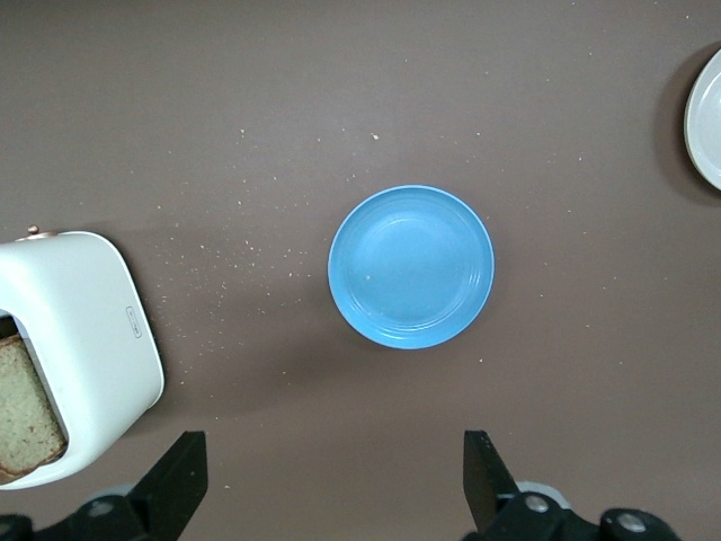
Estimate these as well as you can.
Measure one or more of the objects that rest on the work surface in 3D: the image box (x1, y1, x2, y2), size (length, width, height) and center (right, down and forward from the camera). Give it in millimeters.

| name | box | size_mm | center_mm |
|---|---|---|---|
| blue plate | [328, 186, 495, 349] | [193, 192, 19] | [61, -2, 532] |

